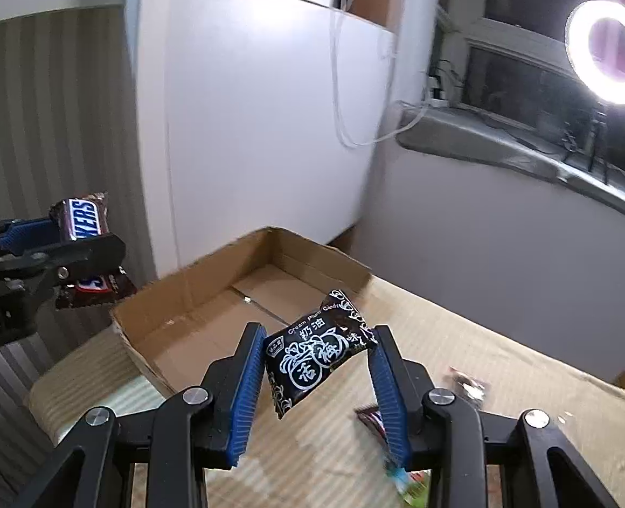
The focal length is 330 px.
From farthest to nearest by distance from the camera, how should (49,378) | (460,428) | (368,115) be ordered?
(368,115) > (49,378) > (460,428)

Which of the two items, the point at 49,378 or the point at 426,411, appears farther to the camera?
the point at 49,378

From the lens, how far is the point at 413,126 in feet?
2.425

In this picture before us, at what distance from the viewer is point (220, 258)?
1.286 ft

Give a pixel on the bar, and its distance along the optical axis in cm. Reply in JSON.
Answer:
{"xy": [83, 226], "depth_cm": 13.0}

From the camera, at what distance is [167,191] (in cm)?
34.5

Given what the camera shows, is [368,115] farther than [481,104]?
No

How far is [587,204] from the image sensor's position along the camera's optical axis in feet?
1.835

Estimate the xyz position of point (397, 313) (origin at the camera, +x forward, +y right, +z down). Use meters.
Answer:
(0.412, 0.109, 0.077)

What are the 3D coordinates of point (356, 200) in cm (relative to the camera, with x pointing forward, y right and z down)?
(84.7, 11.5, -13.9)

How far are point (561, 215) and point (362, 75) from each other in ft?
1.806

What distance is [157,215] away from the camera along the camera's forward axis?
34.5cm

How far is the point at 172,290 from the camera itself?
34.5 cm

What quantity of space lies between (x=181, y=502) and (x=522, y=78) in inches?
62.06

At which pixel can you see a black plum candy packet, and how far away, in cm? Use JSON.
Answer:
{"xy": [317, 350], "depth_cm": 10.4}

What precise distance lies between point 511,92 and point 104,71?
146.2cm

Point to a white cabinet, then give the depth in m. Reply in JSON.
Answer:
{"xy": [258, 134], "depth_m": 0.447}

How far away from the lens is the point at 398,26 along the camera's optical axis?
63.9 centimetres

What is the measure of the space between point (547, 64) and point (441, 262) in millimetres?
1022

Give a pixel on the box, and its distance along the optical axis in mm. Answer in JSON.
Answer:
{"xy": [183, 318], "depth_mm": 361}

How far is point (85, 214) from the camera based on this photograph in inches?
5.30
